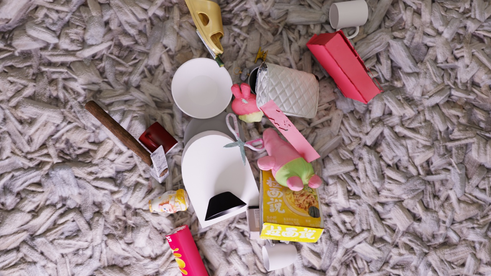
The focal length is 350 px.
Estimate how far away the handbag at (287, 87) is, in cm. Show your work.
Edges: (255, 83), (318, 99)
Physical size ≈ 18.3 cm
Size in the image = √((318 − 255)² + (99 − 83)²) = 65 px
Distance = focal length × physical size ÷ size in the image = 350 × 18.3 ÷ 65 = 98.5 cm
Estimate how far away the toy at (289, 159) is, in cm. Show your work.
Edges: (262, 136), (321, 184)
Physical size ≈ 21.2 cm
Size in the image = √((321 − 262)² + (184 − 136)²) = 76 px
Distance = focal length × physical size ÷ size in the image = 350 × 21.2 ÷ 76 = 97.6 cm
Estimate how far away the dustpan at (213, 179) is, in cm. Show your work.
Edges: (200, 133), (233, 216)
Physical size ≈ 25.9 cm
Size in the image = √((233 − 200)² + (216 − 133)²) = 89 px
Distance = focal length × physical size ÷ size in the image = 350 × 25.9 ÷ 89 = 101.9 cm
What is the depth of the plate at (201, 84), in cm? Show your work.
Edges: (171, 84), (232, 84)
Physical size ≈ 17.8 cm
Size in the image = 232 − 171 = 61 px
Distance = focal length × physical size ÷ size in the image = 350 × 17.8 ÷ 61 = 102.1 cm
